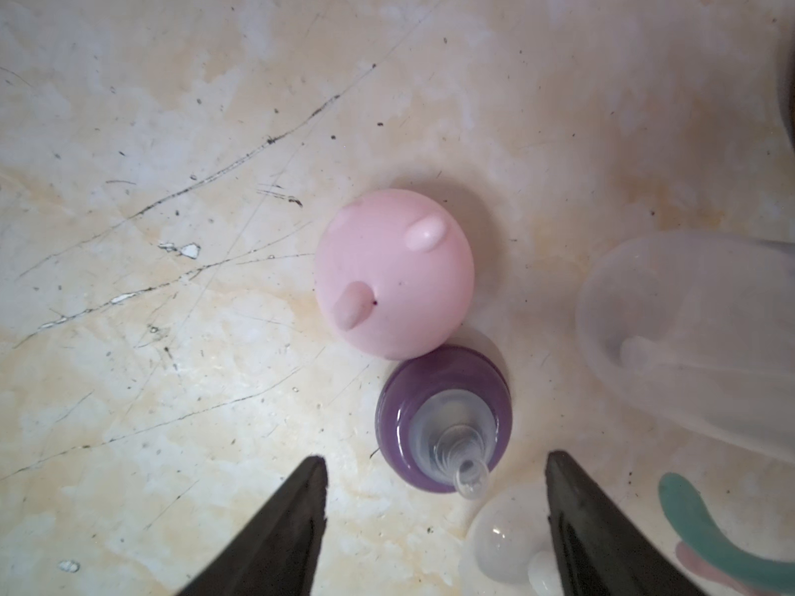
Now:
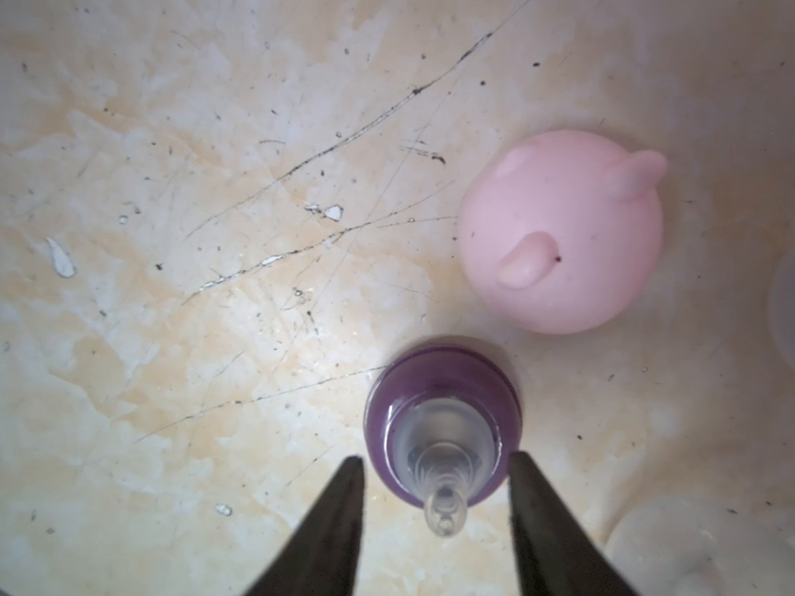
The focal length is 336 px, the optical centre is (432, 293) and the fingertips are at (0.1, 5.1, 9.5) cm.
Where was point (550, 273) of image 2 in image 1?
[371, 314]
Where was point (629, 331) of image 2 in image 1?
[474, 348]
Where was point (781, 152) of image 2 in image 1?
[578, 202]
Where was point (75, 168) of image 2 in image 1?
out of view
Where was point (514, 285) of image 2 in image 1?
[342, 326]
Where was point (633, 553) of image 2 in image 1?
[491, 542]
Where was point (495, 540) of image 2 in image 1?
[369, 551]
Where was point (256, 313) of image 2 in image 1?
[106, 353]
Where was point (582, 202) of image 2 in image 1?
[389, 255]
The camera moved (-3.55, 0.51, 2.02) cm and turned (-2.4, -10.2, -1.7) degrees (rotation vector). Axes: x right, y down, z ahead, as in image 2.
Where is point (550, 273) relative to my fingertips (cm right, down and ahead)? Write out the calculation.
In image 1: (371, 314)
Lens distortion: small
With the camera's turn undone = (371, 314) rotated by (2.4, 10.2, 1.7) degrees = (431, 299)
Shift in x = 431 - 550 = -119 px
Pixels from centre = 431 - 432 = -1 px
Depth = (focal length * move right - pixels from centre * move ahead) / shift = (336 * (-3.55) - (-1) * 2.02) / (-119) = (-1192.8 - (-2.02)) / (-119) = -1190.78 / (-119) = 10.0 cm
Right of the camera = (x - centre x) * depth / focal length = (550 - 432) * 10.0 / 336 = 3.5 cm
Down from the camera = (y - centre y) * depth / focal length = (273 - 293) * 10.0 / 336 = -0.6 cm
Offset = (right, down, depth) - fingertips = (3.5, -0.6, 10.0) - (0.1, 5.1, 9.5) = (3.4, -5.7, 0.5) cm
Between the fingers? no
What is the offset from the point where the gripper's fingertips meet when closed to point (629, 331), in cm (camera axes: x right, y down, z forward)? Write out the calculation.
In image 1: (474, 348)
Lens distortion: small
With the camera's turn undone = (474, 348) rotated by (2.4, 10.2, 1.7) degrees = (535, 338)
Shift in x = 535 - 629 = -94 px
Pixels from centre = 535 - 432 = 103 px
Depth = (focal length * move right - pixels from centre * move ahead) / shift = (336 * (-3.55) - 103 * 2.02) / (-94) = (-1192.8 - 208.06) / (-94) = -1400.86 / (-94) = 14.9 cm
Right of the camera = (x - centre x) * depth / focal length = (629 - 432) * 14.9 / 336 = 8.7 cm
Down from the camera = (y - centre y) * depth / focal length = (331 - 293) * 14.9 / 336 = 1.7 cm
Offset = (right, down, depth) - fingertips = (8.7, 1.7, 14.9) - (0.1, 5.1, 9.5) = (8.6, -3.4, 5.4) cm
Between the fingers? no
